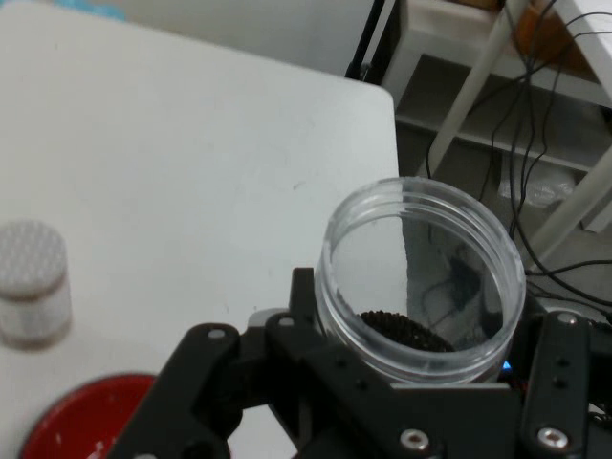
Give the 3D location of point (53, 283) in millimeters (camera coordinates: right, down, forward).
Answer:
(-205, 44, 471)

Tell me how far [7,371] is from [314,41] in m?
1.007

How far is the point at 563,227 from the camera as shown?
0.916 m

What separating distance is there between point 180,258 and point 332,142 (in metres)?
0.302

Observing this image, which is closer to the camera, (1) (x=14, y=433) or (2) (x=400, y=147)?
(1) (x=14, y=433)

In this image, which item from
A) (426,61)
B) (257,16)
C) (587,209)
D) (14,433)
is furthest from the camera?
(426,61)

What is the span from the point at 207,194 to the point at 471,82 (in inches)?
32.24

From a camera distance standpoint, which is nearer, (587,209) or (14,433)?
(14,433)

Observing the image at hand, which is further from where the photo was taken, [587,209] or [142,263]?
[587,209]

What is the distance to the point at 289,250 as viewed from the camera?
684mm

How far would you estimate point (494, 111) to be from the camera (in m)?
1.563

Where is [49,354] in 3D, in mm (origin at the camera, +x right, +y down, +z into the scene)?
(-237, 115, 537)

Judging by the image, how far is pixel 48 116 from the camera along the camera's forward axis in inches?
28.36

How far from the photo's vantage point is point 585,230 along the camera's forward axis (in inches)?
68.46

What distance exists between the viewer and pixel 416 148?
174.5 cm

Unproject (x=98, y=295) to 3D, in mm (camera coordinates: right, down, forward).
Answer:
(-211, 67, 585)

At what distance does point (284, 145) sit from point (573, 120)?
1.148 metres

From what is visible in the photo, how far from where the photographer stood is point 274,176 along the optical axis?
75.5cm

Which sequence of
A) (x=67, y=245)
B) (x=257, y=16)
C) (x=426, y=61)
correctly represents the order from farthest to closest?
(x=426, y=61) → (x=257, y=16) → (x=67, y=245)

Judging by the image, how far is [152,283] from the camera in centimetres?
61.0

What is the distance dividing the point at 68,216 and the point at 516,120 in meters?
1.269

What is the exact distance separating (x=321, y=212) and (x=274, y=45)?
713 millimetres

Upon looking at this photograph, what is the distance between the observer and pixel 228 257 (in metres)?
0.655
